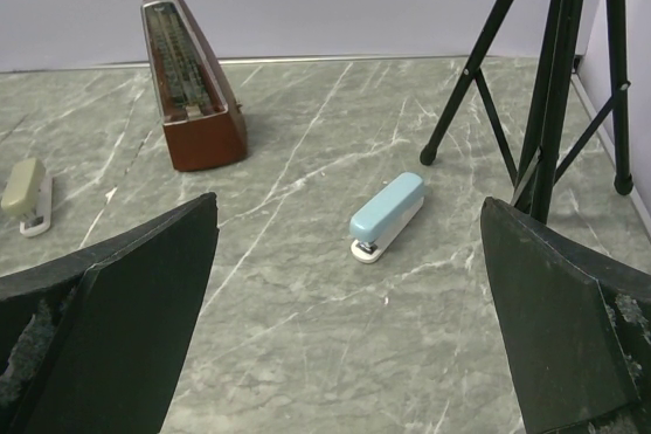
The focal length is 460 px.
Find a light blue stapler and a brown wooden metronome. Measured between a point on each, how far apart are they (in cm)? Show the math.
Light blue stapler: pixel (390, 211), depth ~ 45.0 cm
Brown wooden metronome: pixel (200, 111), depth ~ 55.1 cm
Offset in the image plane ~ 24.6 cm
Depth offset = 55.1 - 45.0 = 10.1 cm
Distance = sqrt(offset in the image plane**2 + depth offset**2) = sqrt(24.6**2 + 10.1**2) = 26.6 cm
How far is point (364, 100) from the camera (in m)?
0.67
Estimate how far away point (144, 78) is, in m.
0.76
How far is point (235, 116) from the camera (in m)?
0.58
